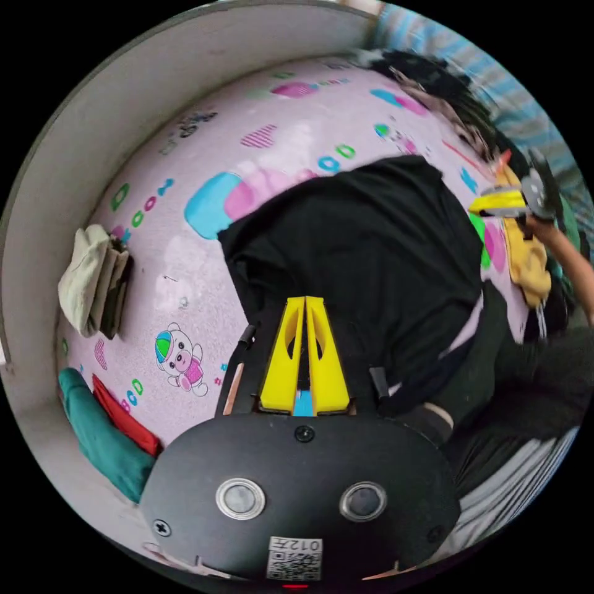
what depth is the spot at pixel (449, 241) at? approx. 24.3 cm
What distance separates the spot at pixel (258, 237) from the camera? approx. 24.6 cm
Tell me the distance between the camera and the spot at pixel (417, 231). approx. 24.5 cm
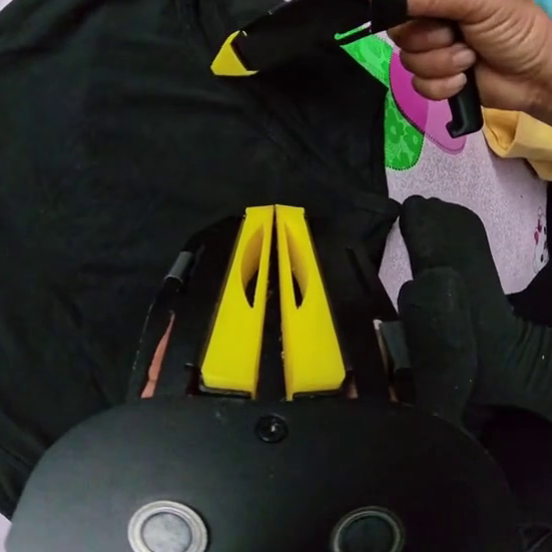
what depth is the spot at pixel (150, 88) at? approx. 13.2 cm
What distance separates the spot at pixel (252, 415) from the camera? approx. 5.6 cm
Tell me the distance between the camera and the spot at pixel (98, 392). approx. 14.9 cm
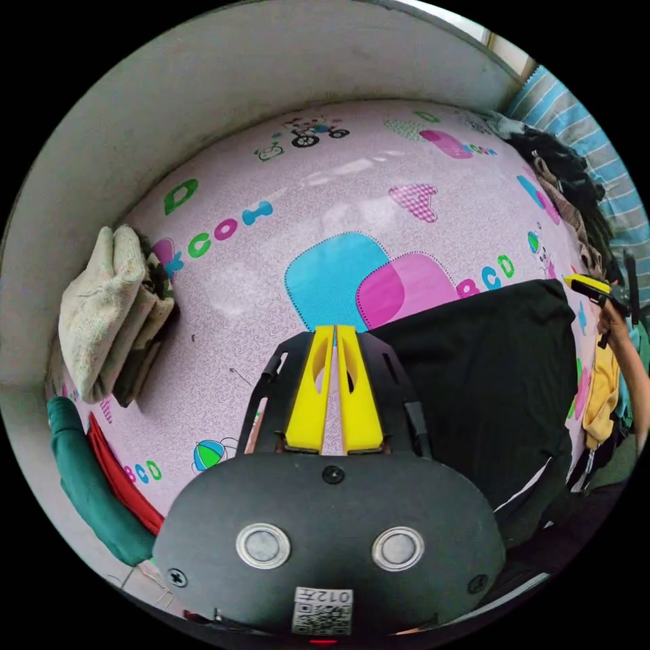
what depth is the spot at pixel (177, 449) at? approx. 18.4 cm
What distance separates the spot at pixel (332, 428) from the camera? approx. 18.7 cm
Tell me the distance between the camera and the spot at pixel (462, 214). approx. 21.7 cm
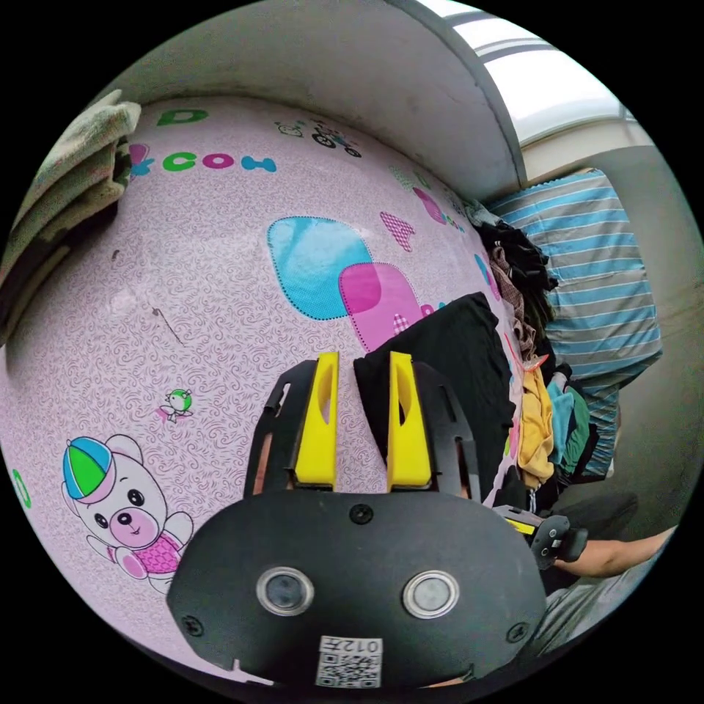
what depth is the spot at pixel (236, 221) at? approx. 14.1 cm
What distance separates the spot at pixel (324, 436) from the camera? approx. 7.4 cm
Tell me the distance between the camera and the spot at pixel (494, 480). approx. 34.3 cm
